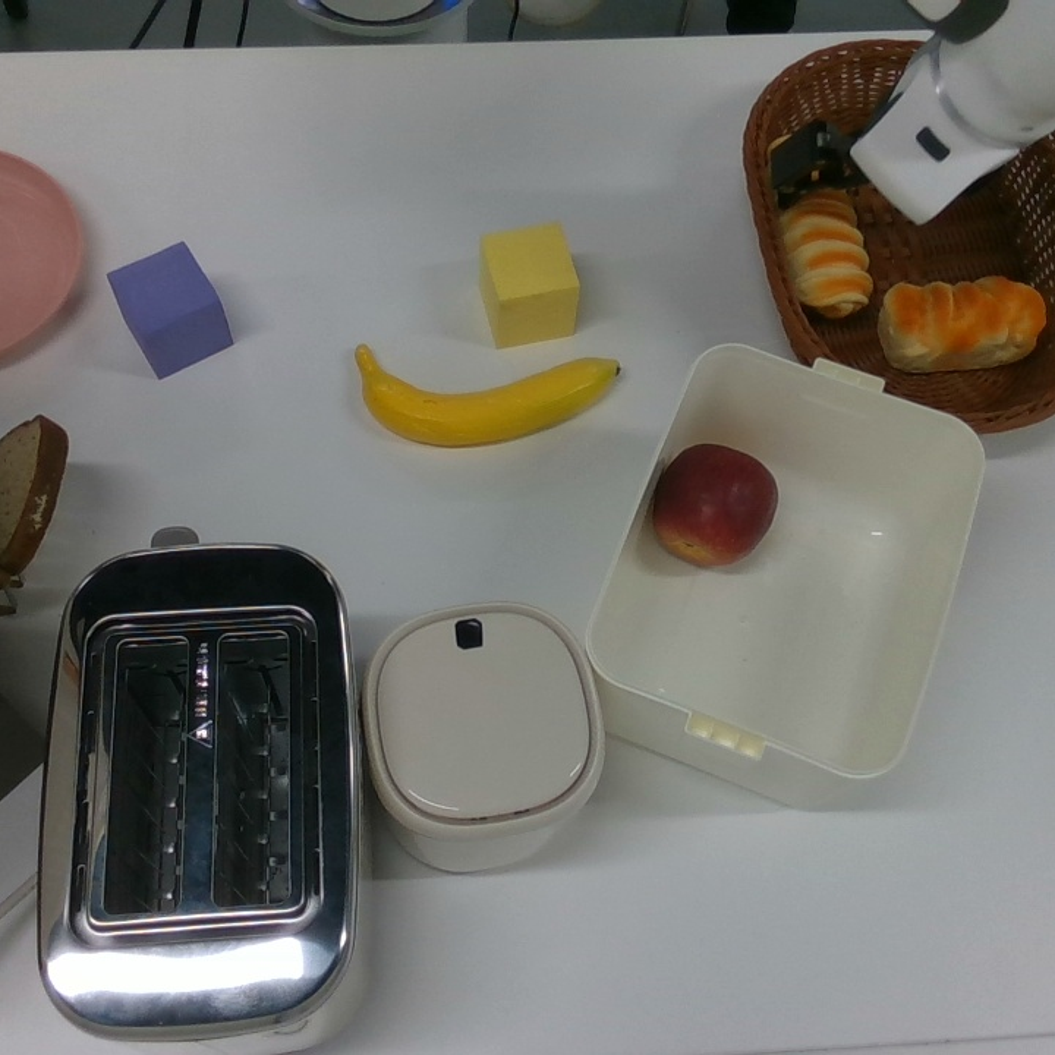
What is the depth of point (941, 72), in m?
0.752
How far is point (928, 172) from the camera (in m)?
0.764
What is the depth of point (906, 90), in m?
0.770
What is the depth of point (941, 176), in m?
0.764
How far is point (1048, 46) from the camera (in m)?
0.669
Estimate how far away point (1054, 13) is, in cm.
65.7
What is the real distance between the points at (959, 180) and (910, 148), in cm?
3.4
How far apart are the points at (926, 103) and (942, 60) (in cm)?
2.4
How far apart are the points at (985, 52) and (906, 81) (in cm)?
7.3
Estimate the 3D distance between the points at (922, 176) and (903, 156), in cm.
1.6
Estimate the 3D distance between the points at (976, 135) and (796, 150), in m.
0.149
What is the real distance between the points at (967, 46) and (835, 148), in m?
0.146
